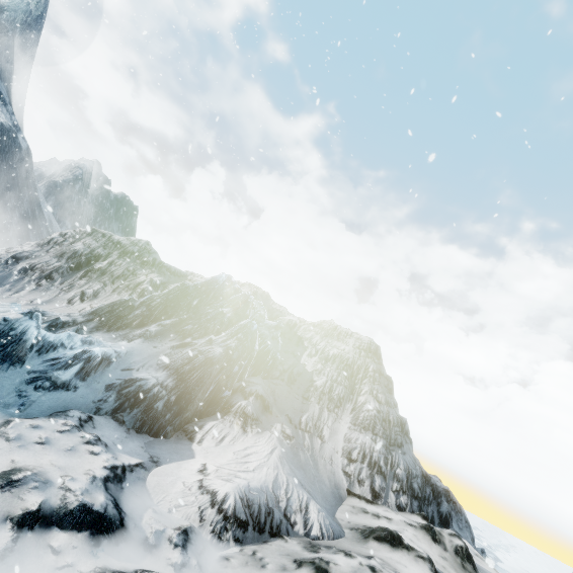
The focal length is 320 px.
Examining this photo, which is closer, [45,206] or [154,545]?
[154,545]

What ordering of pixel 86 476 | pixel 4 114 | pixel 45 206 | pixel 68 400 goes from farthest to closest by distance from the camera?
pixel 45 206
pixel 4 114
pixel 68 400
pixel 86 476

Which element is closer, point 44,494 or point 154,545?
point 44,494

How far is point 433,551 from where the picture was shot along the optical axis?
6968mm

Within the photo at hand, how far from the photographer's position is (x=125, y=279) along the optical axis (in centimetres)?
1506

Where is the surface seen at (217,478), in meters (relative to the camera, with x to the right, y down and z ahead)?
(-1.43, 3.94, 6.48)

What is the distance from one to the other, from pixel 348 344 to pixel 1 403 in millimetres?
11094

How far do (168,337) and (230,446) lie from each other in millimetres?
4398

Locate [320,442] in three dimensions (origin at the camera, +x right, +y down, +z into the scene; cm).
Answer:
(104, 489, 996)

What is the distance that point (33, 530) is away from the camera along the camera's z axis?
372 centimetres

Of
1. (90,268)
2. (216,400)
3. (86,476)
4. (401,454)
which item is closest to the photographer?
(86,476)

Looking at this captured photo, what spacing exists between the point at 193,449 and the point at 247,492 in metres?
1.93

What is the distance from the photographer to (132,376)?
838cm

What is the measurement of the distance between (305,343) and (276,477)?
7.29m

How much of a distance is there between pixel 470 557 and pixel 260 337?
832cm

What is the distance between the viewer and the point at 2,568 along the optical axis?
325 cm

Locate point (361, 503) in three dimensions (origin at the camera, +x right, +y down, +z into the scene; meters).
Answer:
(1.97, 5.73, 8.40)

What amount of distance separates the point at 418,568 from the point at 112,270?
15.2 m

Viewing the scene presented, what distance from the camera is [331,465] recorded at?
369 inches

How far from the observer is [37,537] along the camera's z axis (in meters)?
3.70

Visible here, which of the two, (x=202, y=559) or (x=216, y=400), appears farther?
(x=216, y=400)

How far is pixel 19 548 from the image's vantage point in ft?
11.5

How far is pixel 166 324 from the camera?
11103 mm
